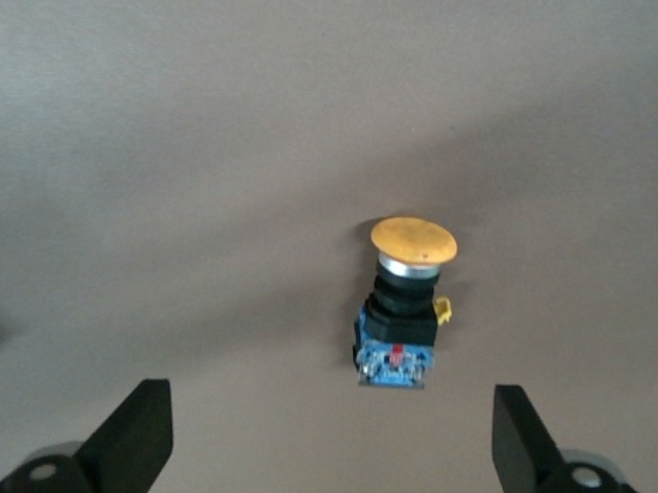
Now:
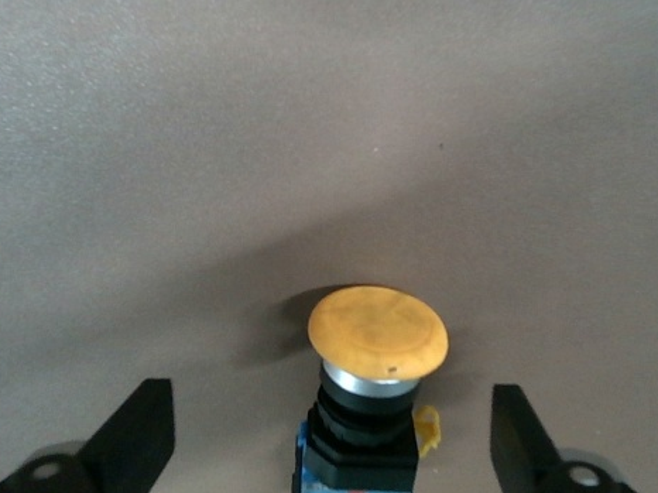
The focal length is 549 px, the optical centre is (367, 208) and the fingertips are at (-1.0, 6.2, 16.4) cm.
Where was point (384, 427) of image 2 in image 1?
[418, 300]
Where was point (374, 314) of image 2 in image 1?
[412, 230]
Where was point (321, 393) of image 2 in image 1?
[376, 279]
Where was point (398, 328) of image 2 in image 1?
[427, 237]
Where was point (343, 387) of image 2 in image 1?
[392, 272]
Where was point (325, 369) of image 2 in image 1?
[380, 262]
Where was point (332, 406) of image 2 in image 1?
[384, 285]
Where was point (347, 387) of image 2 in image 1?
[394, 272]
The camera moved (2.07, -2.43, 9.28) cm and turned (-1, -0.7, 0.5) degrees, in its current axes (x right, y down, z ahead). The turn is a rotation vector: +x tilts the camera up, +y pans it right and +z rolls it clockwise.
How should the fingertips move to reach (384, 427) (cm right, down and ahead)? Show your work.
Same point in image 1: (418, 300)
Lens distortion: small
Without the rotation = (418, 300) rotated by (1, 0.7, -0.5) degrees = (425, 290)
Shift in y = 290 − 427 = -137 px
Pixels from centre = 290 − 208 = 82 px
Depth = (focal length × move down − pixels from centre × move ahead) / shift = (549 × (-2.43) − 82 × 9.28) / (-137) = (-1334.07 − 760.96) / (-137) = -2095.03 / (-137) = 15.3 cm
Right of the camera = (x − centre x) × depth / focal length = (384 − 367) × 15.3 / 549 = 0.5 cm
Down from the camera = (y − centre y) × depth / focal length = (427 − 208) × 15.3 / 549 = 6.1 cm
From the fingertips = (right, down, depth) − fingertips = (0.5, 6.1, 15.3) − (-1.0, 6.2, 16.4) = (1.5, -0.1, -1.1) cm
Between the fingers? yes
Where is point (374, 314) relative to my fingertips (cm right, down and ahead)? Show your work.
Same point in image 1: (412, 230)
Lens distortion: small
Without the rotation = (412, 230) rotated by (1, 0.7, -0.5) degrees = (419, 220)
Shift in y = 220 − 314 = -94 px
Pixels from centre = 220 − 208 = 12 px
Depth = (focal length × move down − pixels from centre × move ahead) / shift = (549 × (-2.43) − 12 × 9.28) / (-94) = (-1334.07 − 111.36) / (-94) = -1445.43 / (-94) = 15.4 cm
Right of the camera = (x − centre x) × depth / focal length = (374 − 367) × 15.4 / 549 = 0.2 cm
Down from the camera = (y − centre y) × depth / focal length = (314 − 208) × 15.4 / 549 = 3.0 cm
From the fingertips = (right, down, depth) − fingertips = (0.2, 3.0, 15.4) − (-1.0, 6.2, 16.4) = (1.2, -3.2, -1.0) cm
Between the fingers? no
